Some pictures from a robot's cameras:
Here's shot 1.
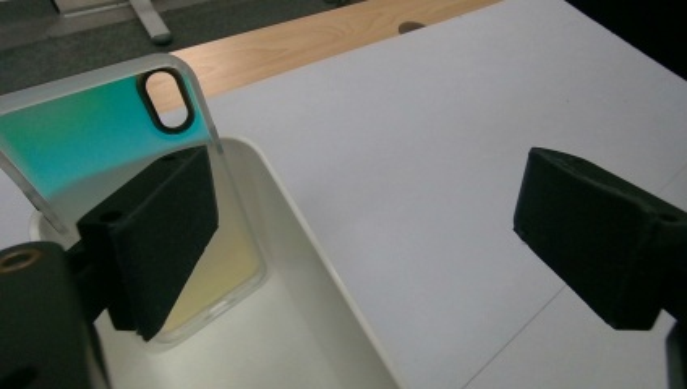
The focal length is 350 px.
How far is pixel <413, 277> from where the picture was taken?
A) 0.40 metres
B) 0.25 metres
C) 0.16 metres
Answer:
B
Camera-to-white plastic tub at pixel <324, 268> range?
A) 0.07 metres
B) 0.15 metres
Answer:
B
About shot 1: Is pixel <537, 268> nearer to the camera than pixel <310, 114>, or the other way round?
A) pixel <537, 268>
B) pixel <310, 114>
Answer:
A
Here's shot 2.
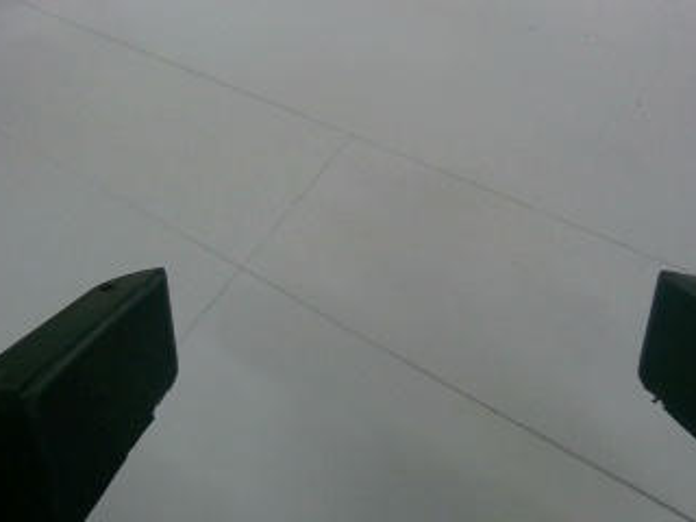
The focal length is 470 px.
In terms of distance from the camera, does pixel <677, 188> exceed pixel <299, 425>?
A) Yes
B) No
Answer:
A
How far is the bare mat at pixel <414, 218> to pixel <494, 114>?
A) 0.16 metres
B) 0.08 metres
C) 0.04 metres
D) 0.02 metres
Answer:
B
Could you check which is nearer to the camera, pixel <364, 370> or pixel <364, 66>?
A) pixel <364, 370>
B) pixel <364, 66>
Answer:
A
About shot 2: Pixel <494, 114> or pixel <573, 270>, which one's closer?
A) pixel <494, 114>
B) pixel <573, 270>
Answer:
B
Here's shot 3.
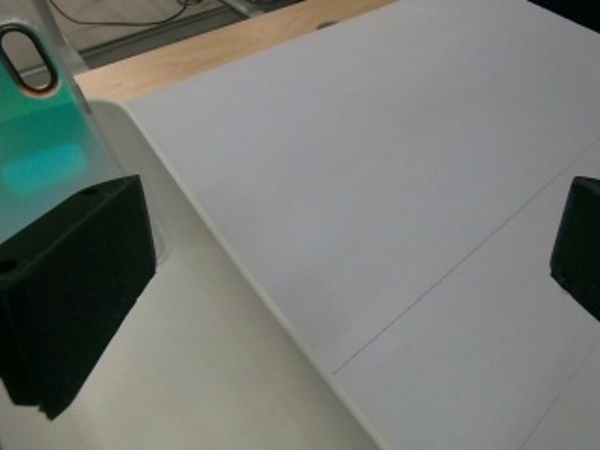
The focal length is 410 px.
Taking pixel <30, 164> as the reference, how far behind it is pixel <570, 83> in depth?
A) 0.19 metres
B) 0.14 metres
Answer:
A
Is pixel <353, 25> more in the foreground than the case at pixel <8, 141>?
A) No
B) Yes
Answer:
A
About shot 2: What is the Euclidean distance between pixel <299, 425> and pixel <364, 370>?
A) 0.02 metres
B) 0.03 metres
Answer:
B
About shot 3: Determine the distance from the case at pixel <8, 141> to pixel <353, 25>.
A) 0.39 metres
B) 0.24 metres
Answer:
A
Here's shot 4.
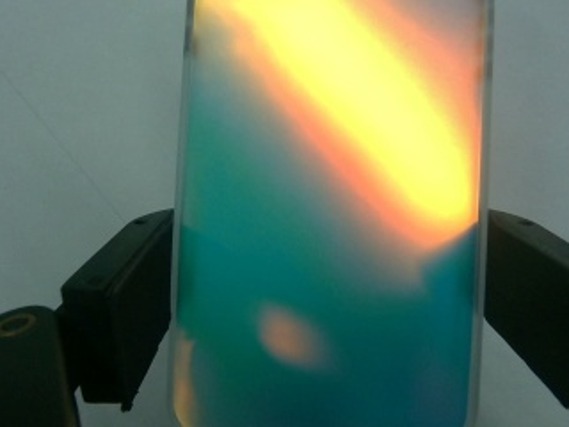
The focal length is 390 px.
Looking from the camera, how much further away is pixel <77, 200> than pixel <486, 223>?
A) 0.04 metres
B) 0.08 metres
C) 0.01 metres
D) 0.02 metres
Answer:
B
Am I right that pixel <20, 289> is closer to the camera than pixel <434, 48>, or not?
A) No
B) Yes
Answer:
A
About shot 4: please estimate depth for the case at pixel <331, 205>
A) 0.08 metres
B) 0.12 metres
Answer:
A
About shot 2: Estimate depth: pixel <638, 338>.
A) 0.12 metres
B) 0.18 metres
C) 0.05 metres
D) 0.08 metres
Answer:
B
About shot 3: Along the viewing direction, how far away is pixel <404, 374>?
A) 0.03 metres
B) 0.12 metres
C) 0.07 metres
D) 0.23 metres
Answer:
D
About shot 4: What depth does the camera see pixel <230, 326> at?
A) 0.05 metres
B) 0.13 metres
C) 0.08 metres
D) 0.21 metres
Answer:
C
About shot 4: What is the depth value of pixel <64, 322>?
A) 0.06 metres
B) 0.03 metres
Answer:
A
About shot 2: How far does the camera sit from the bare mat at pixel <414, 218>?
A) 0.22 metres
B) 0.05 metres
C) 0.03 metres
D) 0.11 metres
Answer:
A
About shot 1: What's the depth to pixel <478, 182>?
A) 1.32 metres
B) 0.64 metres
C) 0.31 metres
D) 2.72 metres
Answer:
C
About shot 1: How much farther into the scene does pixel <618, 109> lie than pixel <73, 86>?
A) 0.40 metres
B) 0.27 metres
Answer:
B
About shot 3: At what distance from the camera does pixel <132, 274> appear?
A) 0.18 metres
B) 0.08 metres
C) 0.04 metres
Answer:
B
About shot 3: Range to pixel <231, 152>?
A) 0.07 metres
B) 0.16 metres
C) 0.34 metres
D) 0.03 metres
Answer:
C
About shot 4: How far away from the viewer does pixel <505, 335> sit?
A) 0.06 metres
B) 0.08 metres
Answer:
B
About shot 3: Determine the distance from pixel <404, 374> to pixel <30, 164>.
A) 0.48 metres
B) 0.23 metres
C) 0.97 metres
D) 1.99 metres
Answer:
B
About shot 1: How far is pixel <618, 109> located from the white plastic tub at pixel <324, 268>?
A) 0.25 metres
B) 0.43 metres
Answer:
B
